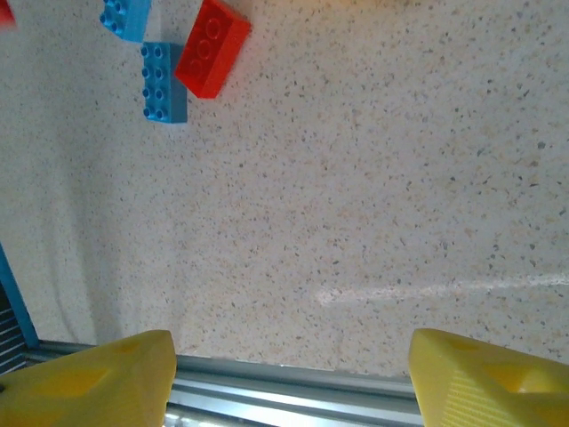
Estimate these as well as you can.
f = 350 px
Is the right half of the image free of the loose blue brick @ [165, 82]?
yes

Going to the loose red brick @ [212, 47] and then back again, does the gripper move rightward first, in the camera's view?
no

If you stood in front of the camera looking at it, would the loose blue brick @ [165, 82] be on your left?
no

